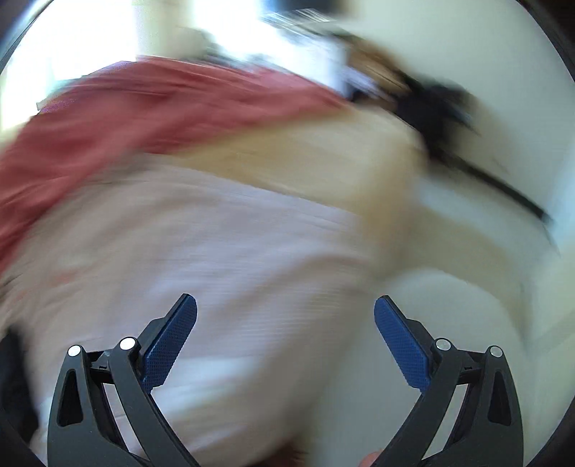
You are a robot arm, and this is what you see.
Prompt: Is the point at (317,87) more distant from the camera than 100 centimetres?
1. Yes
2. No
Response: 2. No

Prompt: Estimate how far from the lens the point at (430,102) is.
1. 89.2 centimetres
2. 43.4 centimetres
Response: 1. 89.2 centimetres

Prompt: Please report the distance between the lens and the point at (197,163).
1. 22.3 centimetres
2. 11.2 centimetres
3. 44.4 centimetres
4. 5.6 centimetres
Response: 3. 44.4 centimetres

